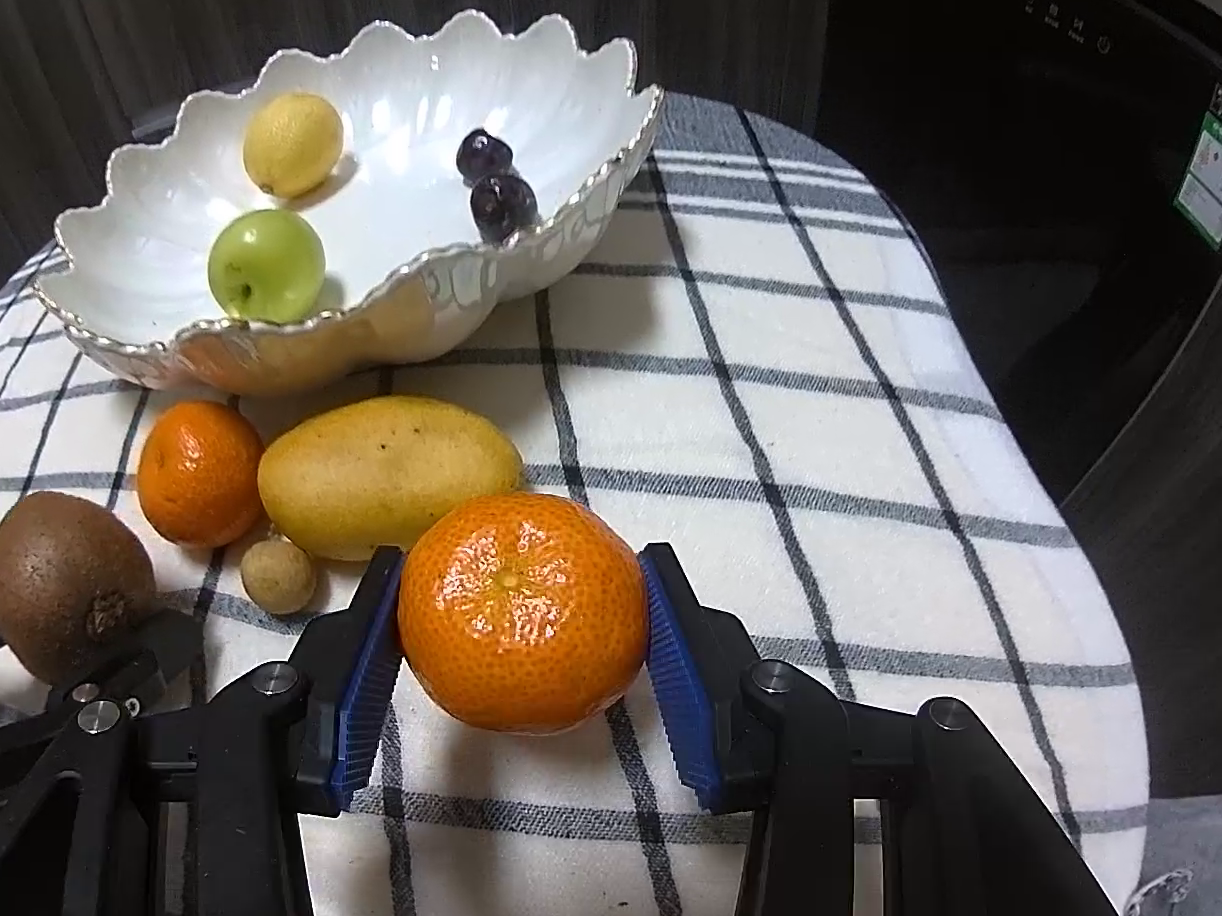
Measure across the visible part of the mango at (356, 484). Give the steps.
Real size ~ 6.8 cm
Endpoints: (275, 525), (486, 419)
Size in pixels = sqrt((486 - 275)**2 + (525 - 419)**2) = 236 px
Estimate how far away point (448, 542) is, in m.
0.105
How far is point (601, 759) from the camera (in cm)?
13.2
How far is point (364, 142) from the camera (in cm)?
33.5
